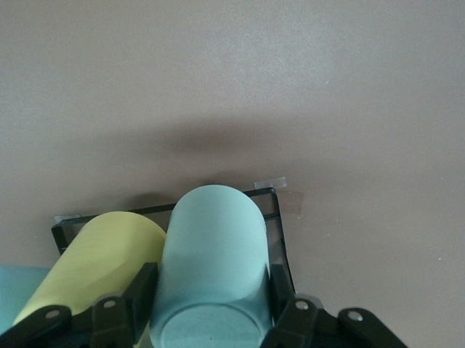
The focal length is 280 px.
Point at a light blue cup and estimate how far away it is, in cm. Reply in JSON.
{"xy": [212, 299], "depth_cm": 11.8}
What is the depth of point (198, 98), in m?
0.25
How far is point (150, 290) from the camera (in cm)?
13.9
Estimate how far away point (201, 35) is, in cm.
23.8
